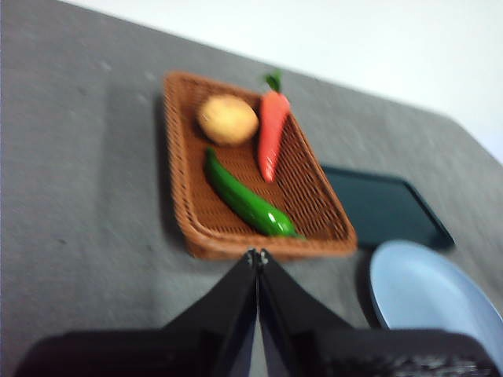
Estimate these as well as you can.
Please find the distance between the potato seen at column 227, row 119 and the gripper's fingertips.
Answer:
about 13.4 in
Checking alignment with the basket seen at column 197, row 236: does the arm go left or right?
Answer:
left
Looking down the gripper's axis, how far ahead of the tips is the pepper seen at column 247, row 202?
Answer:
about 9.7 in
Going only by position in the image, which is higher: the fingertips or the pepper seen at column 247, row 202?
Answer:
the pepper seen at column 247, row 202
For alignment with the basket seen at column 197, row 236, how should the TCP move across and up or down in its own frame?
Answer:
left by 2.0 in / down by 2.6 in
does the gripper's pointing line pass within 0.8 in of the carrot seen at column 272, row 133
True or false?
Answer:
false
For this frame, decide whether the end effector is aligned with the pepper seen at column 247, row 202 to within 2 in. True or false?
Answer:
false
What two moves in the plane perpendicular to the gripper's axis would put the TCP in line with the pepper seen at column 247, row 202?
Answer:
left by 0.4 in / down by 3.0 in
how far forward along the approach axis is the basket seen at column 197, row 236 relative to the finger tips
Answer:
about 6.0 in
